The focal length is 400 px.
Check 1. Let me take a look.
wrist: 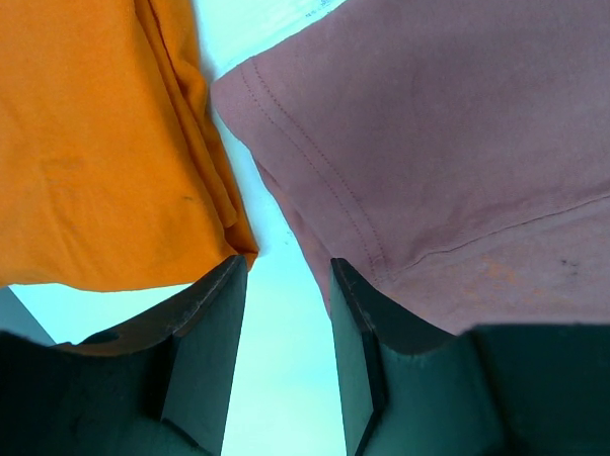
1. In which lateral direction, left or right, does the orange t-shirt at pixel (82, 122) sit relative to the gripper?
left
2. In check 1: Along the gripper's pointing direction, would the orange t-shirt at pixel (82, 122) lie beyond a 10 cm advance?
no
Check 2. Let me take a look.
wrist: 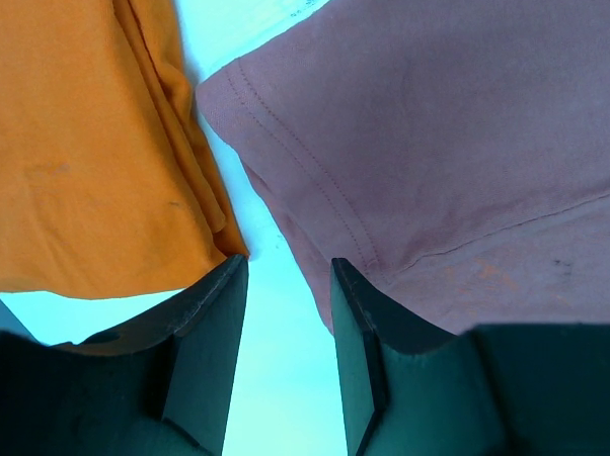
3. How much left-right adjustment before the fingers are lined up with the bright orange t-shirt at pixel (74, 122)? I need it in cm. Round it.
9 cm left
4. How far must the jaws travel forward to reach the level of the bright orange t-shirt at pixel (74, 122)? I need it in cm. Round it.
6 cm
